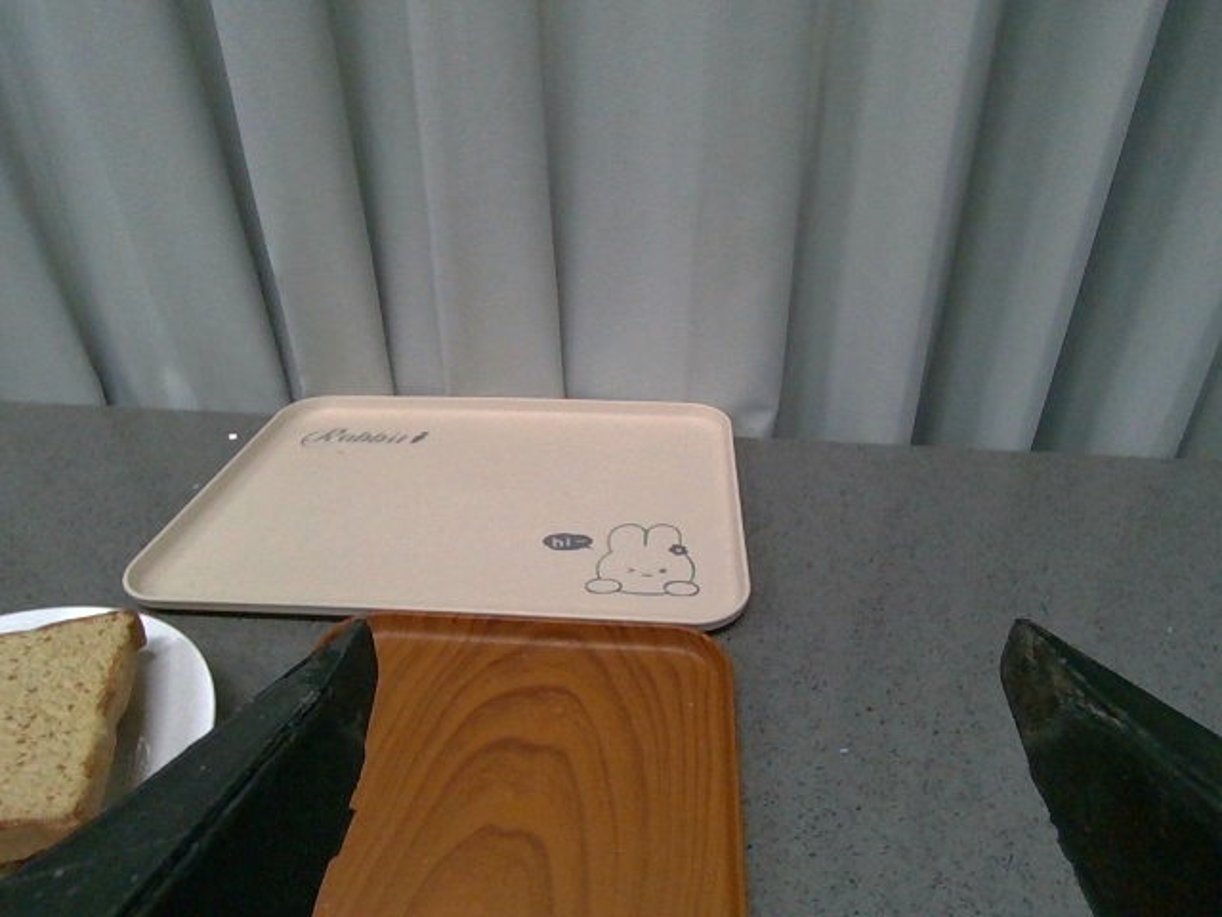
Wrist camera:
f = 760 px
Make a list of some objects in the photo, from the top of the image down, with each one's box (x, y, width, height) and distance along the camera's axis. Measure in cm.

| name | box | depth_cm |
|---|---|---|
| gray curtain | [0, 0, 1222, 457] | 55.3 |
| beige rabbit tray | [124, 397, 626, 232] | 53.3 |
| white plate | [0, 606, 216, 198] | 35.9 |
| bread slice | [0, 611, 145, 253] | 32.7 |
| brown wooden tray | [315, 613, 432, 304] | 35.0 |

